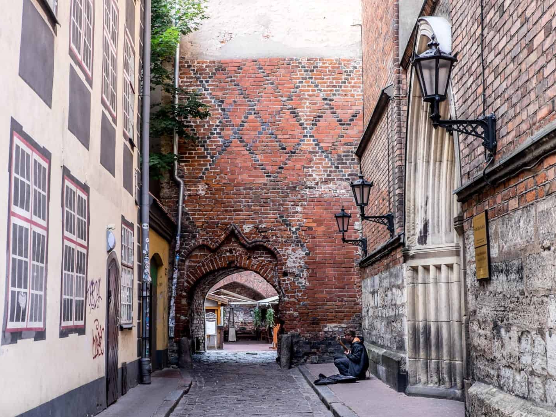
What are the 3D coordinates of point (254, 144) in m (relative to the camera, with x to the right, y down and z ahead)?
(-0.58, -1.62, 18.29)

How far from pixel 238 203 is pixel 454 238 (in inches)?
342

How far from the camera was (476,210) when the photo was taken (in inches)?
267

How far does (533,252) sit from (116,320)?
6860 mm

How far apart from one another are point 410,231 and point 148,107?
5.43 metres

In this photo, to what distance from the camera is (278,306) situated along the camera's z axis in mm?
18066

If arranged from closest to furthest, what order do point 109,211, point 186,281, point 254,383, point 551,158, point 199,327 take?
point 551,158
point 109,211
point 254,383
point 186,281
point 199,327

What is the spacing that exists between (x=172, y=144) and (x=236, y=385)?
6969 mm

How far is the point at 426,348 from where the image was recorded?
10.4 meters

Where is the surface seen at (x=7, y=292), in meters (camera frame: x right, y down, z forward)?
(-2.08, 0.64, 5.58)

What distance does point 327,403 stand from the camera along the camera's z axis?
1012 centimetres

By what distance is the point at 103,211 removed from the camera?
966 cm

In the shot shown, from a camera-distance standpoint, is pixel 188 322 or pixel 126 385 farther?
pixel 188 322

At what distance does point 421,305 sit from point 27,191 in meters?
6.30

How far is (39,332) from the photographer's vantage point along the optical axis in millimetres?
6506

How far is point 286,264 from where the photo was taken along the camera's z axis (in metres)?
17.9

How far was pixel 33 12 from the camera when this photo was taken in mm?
6264

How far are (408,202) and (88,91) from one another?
196 inches

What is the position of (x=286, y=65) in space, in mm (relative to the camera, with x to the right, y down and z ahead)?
(229, -3652, 18585)

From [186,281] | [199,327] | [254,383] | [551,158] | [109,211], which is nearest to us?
[551,158]

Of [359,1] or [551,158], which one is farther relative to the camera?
[359,1]

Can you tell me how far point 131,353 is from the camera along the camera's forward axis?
11.9 m

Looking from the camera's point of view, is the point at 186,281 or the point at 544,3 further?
the point at 186,281
